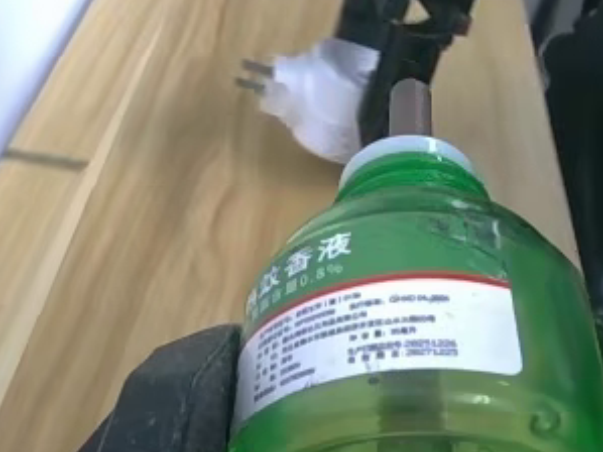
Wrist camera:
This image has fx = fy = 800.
Could you estimate how far the heater near (321, 101) is from the camera? Report lengths in inches. 14.6
Could you estimate how far the point at (111, 25) is from the camera? Report lengths in inches. 20.6
Could you estimate how far the bottle near (412, 386) is from the camera? Report lengths in inches. 2.8
Could you estimate how far the point at (212, 39) is from the camera? Report lengths in inches. 20.1
Could you estimate how far the point at (39, 327) is from the camera? Report lengths in inches. 13.0
Could you estimate how far the point at (470, 370) is from the camera? Report lengths in inches. 2.8
Next: the point at (563, 200) or the point at (279, 350), which is closer to the camera? point at (279, 350)
